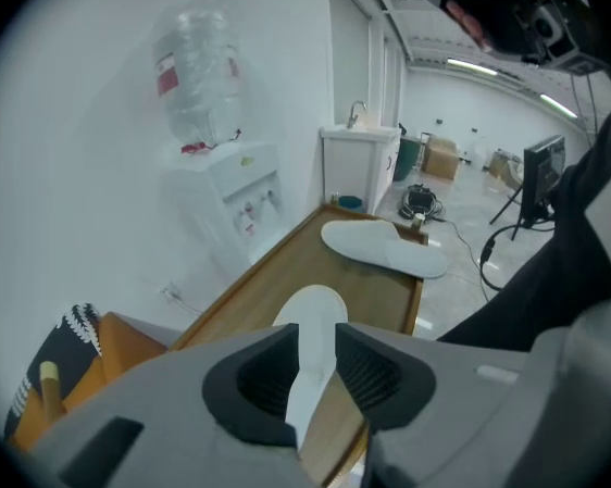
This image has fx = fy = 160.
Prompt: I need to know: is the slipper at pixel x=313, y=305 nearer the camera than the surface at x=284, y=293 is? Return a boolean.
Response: True

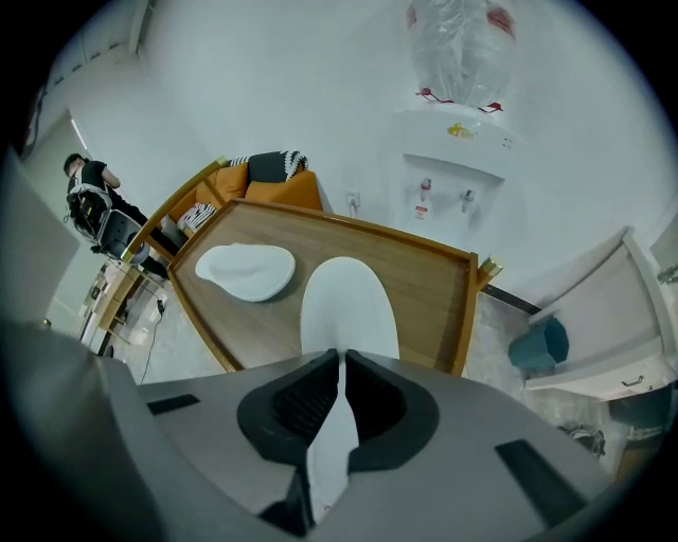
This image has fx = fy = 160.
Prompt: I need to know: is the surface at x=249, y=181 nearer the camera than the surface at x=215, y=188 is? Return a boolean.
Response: False

